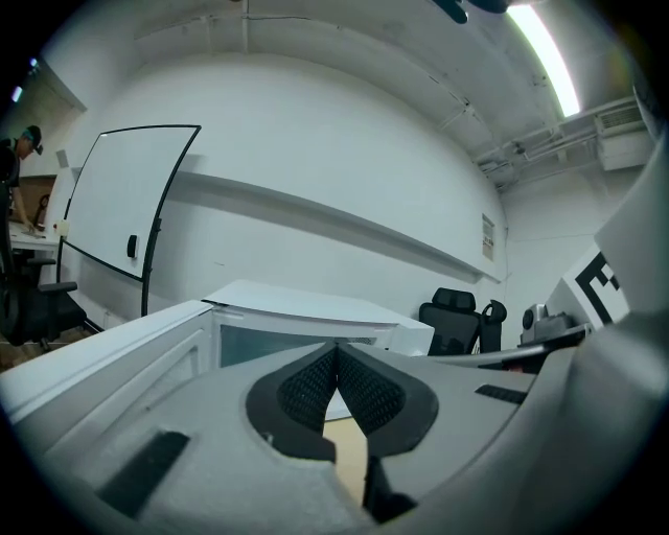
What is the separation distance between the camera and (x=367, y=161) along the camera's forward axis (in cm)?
96.7

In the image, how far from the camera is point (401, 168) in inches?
41.79

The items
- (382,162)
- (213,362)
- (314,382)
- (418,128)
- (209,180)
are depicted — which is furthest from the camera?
(418,128)

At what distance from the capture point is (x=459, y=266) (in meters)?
1.406

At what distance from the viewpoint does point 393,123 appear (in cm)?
106.7

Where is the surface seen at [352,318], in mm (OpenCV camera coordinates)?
(32, 97, 279)

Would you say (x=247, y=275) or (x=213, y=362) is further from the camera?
(x=247, y=275)

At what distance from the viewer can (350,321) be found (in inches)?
10.27

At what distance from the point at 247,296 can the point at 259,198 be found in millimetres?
844

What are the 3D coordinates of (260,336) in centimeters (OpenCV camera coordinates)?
(-23.2, 22.4, 44.1)

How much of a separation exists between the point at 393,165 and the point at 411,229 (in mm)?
508

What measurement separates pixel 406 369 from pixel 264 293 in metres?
0.317

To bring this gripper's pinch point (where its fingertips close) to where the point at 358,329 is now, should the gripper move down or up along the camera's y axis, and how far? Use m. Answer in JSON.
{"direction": "down", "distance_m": 0.062}

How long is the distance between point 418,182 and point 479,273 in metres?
1.343

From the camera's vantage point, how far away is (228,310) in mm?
192

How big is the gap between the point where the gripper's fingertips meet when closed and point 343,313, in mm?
193

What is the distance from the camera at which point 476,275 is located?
153.2 cm

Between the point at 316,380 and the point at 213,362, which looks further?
the point at 213,362

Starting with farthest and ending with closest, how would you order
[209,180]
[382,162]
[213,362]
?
[382,162] → [209,180] → [213,362]

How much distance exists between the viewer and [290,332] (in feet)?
0.738

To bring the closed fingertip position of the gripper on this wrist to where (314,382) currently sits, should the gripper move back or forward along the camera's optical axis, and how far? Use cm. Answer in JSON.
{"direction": "back", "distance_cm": 3.1}

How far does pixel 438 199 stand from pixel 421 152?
47.1cm

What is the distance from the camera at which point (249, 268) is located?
34.63 inches

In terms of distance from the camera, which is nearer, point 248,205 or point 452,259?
point 248,205

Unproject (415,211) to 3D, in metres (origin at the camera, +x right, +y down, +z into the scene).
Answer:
(0.608, -0.409, 1.084)

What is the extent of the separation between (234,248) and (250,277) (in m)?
0.202

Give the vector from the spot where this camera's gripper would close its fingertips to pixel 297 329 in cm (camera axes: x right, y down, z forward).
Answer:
(-6.6, 4.6, 11.9)
